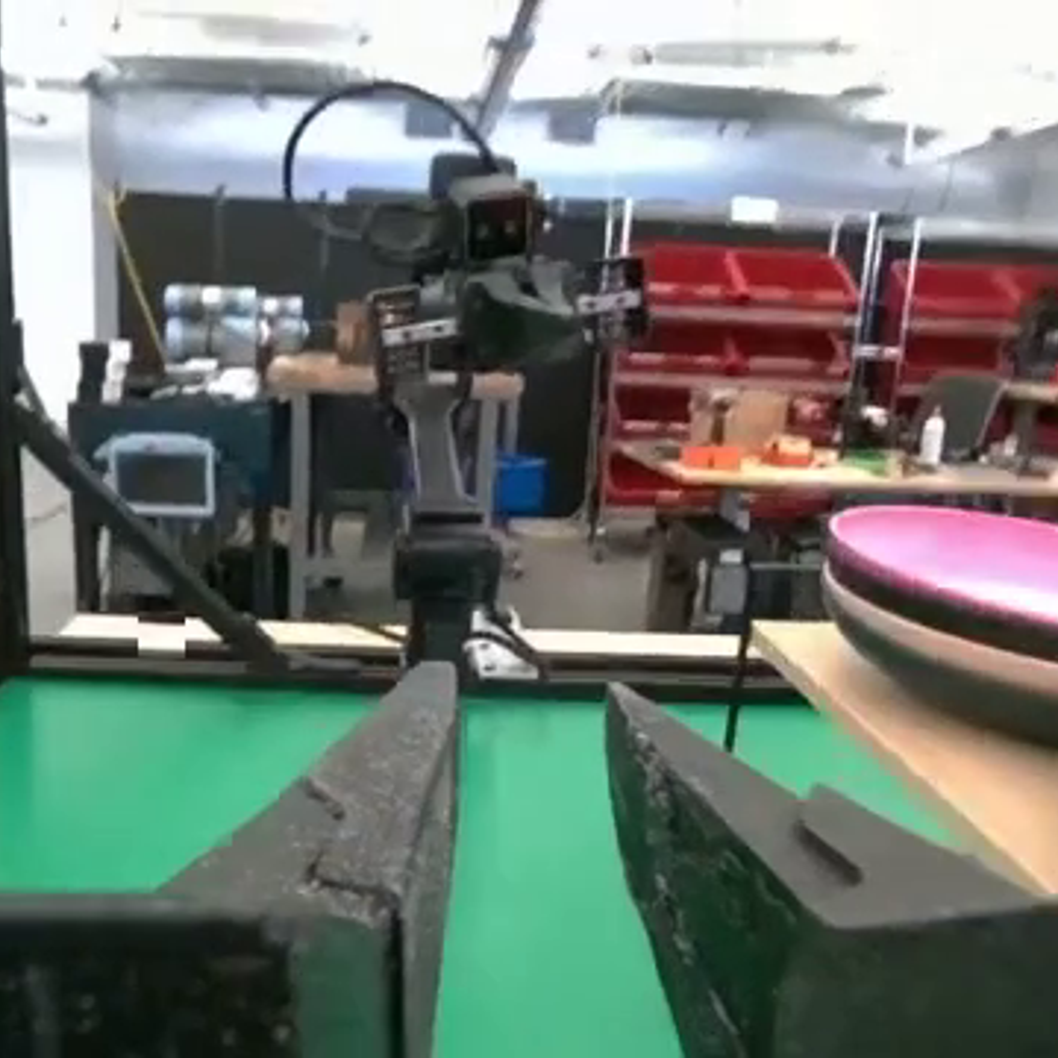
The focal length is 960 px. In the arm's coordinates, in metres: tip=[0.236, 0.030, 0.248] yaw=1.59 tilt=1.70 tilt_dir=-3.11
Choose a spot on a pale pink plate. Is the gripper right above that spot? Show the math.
Pale pink plate: at (1018, 583)
Spot straight below the gripper: below the picture
Gap right in the picture: about 0.227 m
Gap up in the picture: about 0.264 m
Picture right, in the arm's axes = (cos(yaw), sin(yaw)) = (cos(1.59), sin(1.59)) = (-0.019, 1.000)
Picture up, in the arm's axes = (-sin(yaw), cos(yaw)) = (-1.000, -0.019)
Move = gap right * picture right + gap up * picture up = 0.227 * (-0.019, 1.000) + 0.264 * (-1.000, -0.019) = (-0.268, 0.222) m
New position = tip + move = (0.236, 0.030) + (-0.268, 0.222) = (-0.032, 0.252) m
Distance to move = sqrt((-0.268)^2 + 0.222^2) = 0.348 m
Lined up (within 0.02 m)? 0.348 >= 0.02, so no
